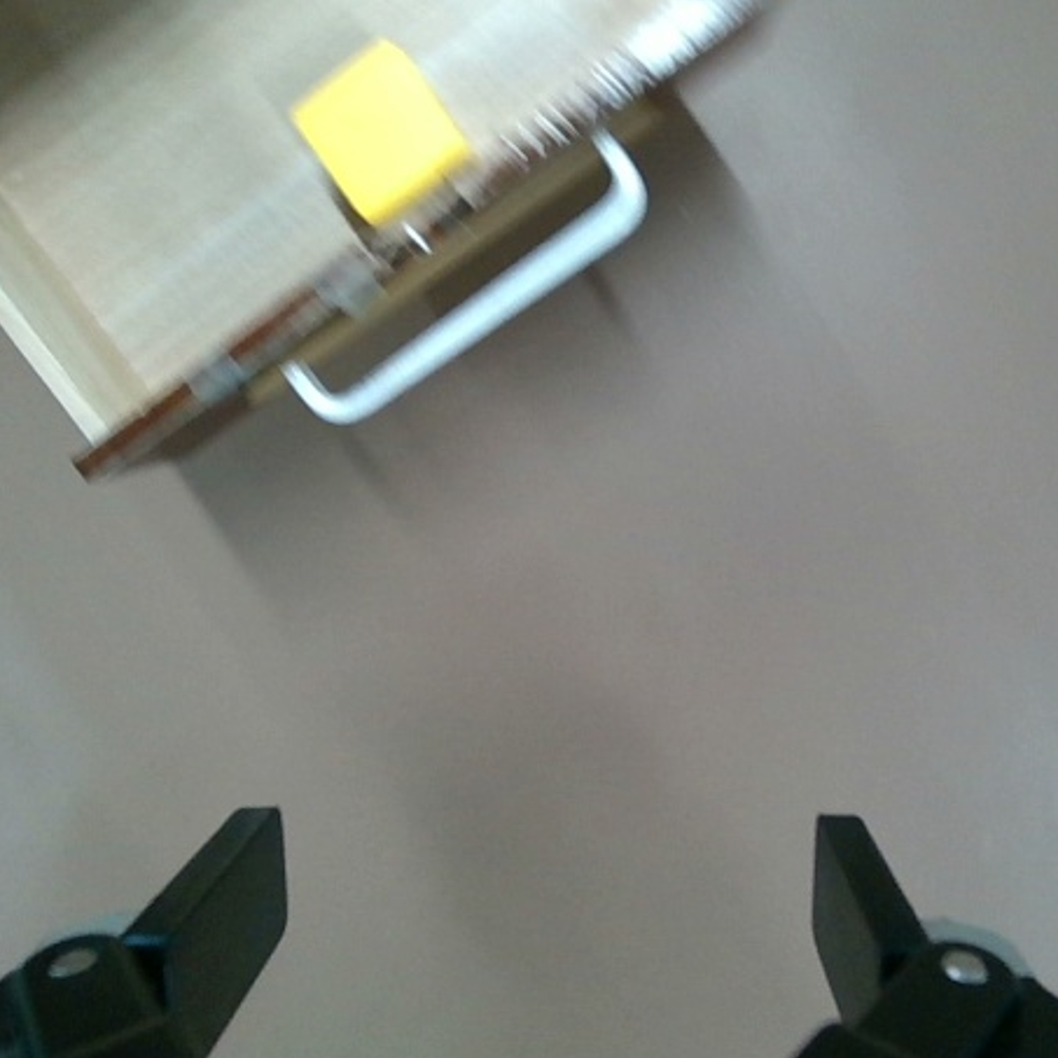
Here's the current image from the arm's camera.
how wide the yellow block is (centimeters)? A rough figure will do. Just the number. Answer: 5
